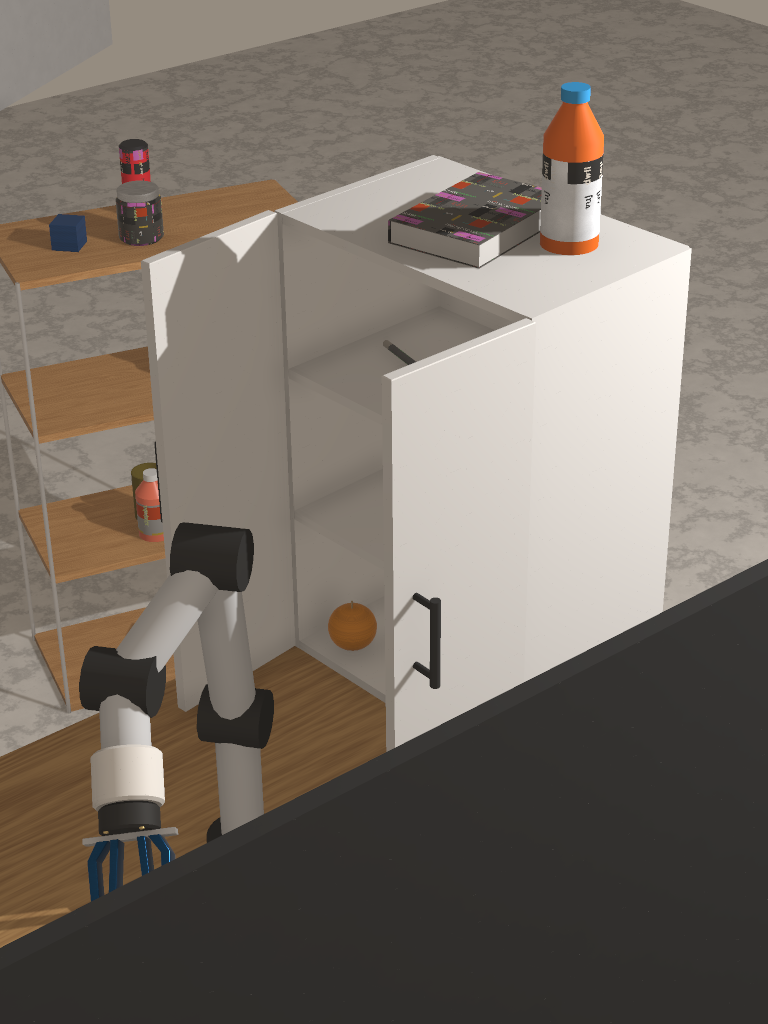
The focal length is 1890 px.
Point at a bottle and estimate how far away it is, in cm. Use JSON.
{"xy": [572, 176], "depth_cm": 194.3}
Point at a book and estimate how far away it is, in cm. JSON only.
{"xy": [470, 220], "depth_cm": 200.3}
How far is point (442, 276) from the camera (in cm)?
194.6
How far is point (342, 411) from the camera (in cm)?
228.8
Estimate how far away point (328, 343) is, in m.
2.226
